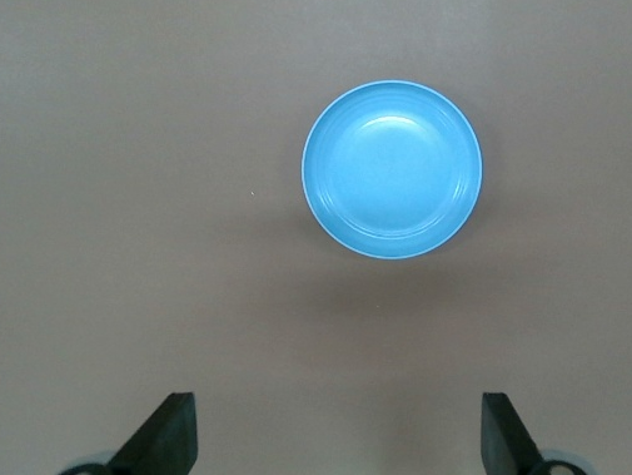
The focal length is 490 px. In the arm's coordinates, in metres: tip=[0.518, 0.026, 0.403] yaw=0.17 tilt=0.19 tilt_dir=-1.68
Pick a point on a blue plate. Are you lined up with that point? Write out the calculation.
Blue plate: pixel (392, 171)
Spot straight below the gripper: (379, 180)
Error right in the picture ≈ 0.015 m
Error up in the picture ≈ 0.011 m
Picture right, in the arm's axes = (cos(yaw), sin(yaw)) = (cos(0.17), sin(0.17)) = (0.986, 0.169)
Picture up, in the arm's axes = (-sin(yaw), cos(yaw)) = (-0.169, 0.986)
Move = error right * picture right + error up * picture up = 0.015 * (0.986, 0.169) + 0.011 * (-0.169, 0.986) = (0.013, 0.013) m
New position = tip + move = (0.518, 0.026) + (0.013, 0.013) = (0.531, 0.039) m
Distance to move = sqrt(0.013^2 + 0.013^2) = 0.018 m
Lined up (within 0.02 m)? 0.018 < 0.02, so yes
